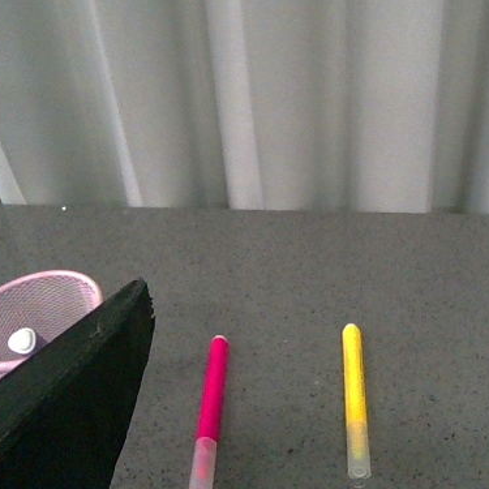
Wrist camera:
[request] Give the lateral move that would center the gripper on the pink pen @ (x=207, y=430). Use millimeters.
[reply] Left: 86 mm
[request] Is 500 mm more than the distance from the fingertips to the yellow pen @ (x=354, y=348)? (Y/N)
[reply] Y
[request] How far does the TCP still need to travel forward to reach the level of the pink pen @ (x=207, y=430)? Use millimeters.
[reply] Roughly 159 mm
[request] How big a vertical shift, in the gripper's own frame, aims the gripper at the pink pen @ (x=207, y=430)? Use millimeters.
[reply] Down: 276 mm
